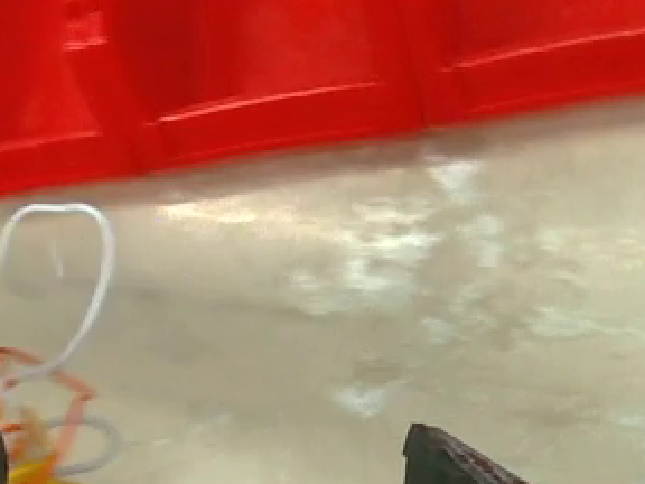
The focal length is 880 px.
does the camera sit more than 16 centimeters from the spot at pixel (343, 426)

Yes

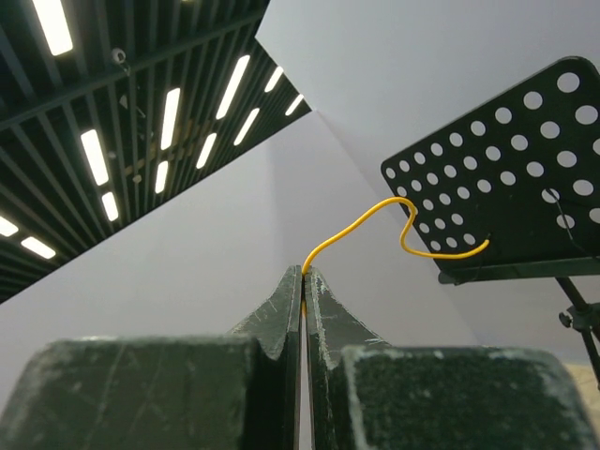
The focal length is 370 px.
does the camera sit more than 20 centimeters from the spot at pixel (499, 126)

Yes

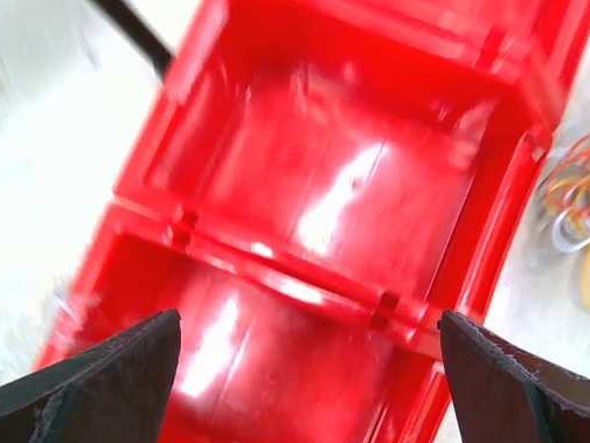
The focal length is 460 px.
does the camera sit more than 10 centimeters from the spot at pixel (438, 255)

Yes

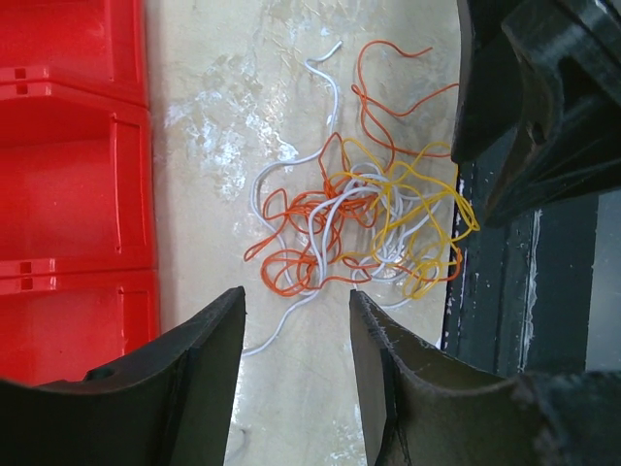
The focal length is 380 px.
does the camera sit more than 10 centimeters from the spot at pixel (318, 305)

Yes

